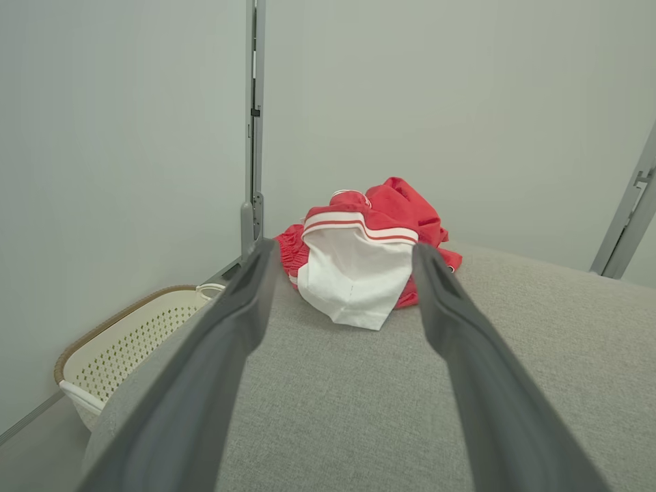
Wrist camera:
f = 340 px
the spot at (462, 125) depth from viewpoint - 80.0 centimetres.
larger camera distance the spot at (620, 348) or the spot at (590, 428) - The spot at (620, 348).
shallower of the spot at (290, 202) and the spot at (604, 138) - The spot at (604, 138).
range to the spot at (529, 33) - 68.0 centimetres.
